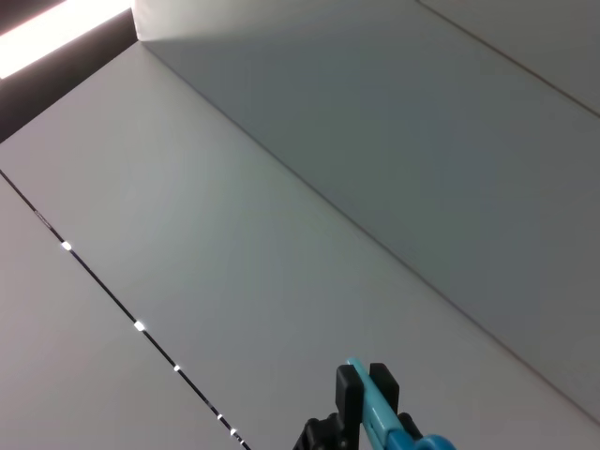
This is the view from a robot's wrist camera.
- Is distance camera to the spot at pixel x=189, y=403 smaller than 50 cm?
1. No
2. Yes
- 1
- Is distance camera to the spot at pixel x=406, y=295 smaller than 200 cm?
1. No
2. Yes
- 2
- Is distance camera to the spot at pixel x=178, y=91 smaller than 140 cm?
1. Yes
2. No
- 1
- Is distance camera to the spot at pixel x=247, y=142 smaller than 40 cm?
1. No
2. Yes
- 1
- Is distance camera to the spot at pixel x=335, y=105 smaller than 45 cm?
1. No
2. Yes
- 1
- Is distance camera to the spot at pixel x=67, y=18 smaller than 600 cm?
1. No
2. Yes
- 2
